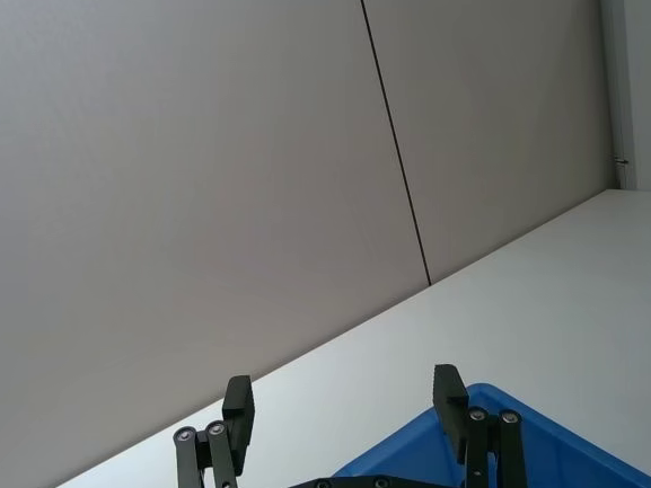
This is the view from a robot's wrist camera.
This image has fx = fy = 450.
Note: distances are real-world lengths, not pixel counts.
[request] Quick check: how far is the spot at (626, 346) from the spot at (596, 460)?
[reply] 23.3 cm
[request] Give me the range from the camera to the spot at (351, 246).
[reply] 59.0 cm
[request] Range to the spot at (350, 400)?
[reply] 47.3 cm
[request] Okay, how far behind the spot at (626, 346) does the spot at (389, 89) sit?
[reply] 13.2 cm
